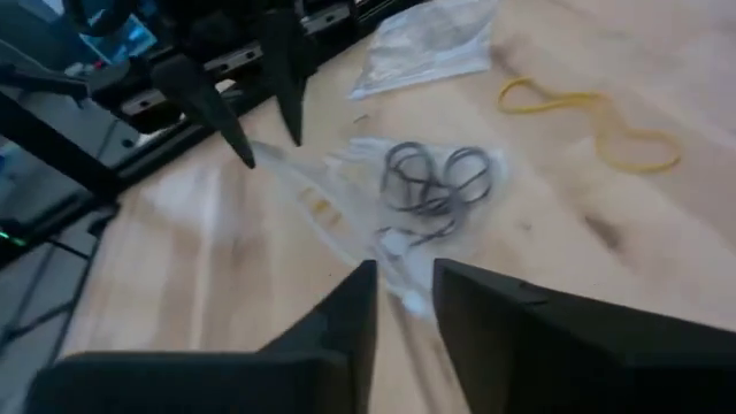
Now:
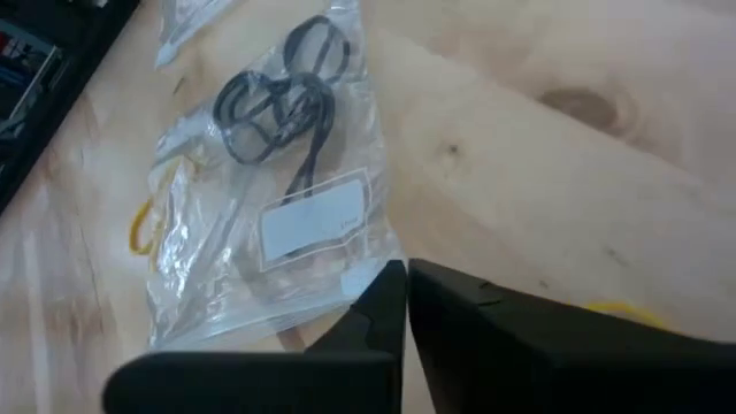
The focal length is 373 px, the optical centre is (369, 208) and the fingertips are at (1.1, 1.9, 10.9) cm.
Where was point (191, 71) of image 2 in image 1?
[372, 113]
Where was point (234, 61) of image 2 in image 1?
[403, 124]
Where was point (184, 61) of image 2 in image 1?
[369, 104]
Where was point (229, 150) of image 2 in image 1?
[384, 177]
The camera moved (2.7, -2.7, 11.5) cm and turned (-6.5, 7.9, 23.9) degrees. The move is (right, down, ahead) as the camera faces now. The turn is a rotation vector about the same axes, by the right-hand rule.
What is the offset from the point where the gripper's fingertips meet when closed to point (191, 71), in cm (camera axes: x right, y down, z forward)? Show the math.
Same point in image 1: (372, 113)
Lens distortion: small
With the camera's turn undone = (372, 113) rotated by (6.5, -7.9, -23.9) degrees = (271, 84)
Parallax in x = 271 − 191 = 80 px
Pixels from centre = 271 − 369 = -98 px
Depth = (focal length × move right − pixels from centre × move ahead) ÷ parallax = (373 × 2.7 − (-98) × 11.5) ÷ 80 = (1007.1 − (-1127)) ÷ 80 = 2134.1 ÷ 80 = 26.7 cm
Right of the camera = (x − centre x) × depth ÷ focal length = (191 − 369) × 26.7 ÷ 373 = -12.7 cm
Down from the camera = (y − centre y) × depth ÷ focal length = (71 − 208) × 26.7 ÷ 373 = -9.8 cm
From the fingertips = (right, down, depth) − fingertips = (-12.7, -9.8, 26.7) − (1.1, 1.9, 10.9) = (-13.8, -11.7, 15.8) cm
If I closed now, would that point be between the fingertips? no
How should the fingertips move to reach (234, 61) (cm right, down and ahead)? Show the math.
Same point in image 1: (403, 124)
Lens distortion: small
With the camera's turn undone = (403, 124) rotated by (6.5, -7.9, -23.9) degrees = (306, 83)
Parallax in x = 306 − 234 = 72 px
Pixels from centre = 306 − 369 = -63 px
Depth = (focal length × move right − pixels from centre × move ahead) ÷ parallax = (373 × 2.7 − (-63) × 11.5) ÷ 72 = (1007.1 − (-724.5)) ÷ 72 = 1731.6 ÷ 72 = 24.0 cm
Right of the camera = (x − centre x) × depth ÷ focal length = (234 − 369) × 24.0 ÷ 373 = -8.7 cm
Down from the camera = (y − centre y) × depth ÷ focal length = (61 − 208) × 24.0 ÷ 373 = -9.5 cm
From the fingertips = (right, down, depth) − fingertips = (-8.7, -9.5, 24.0) − (1.1, 1.9, 10.9) = (-9.8, -11.4, 13.1) cm
If I closed now, would that point be between the fingertips? no
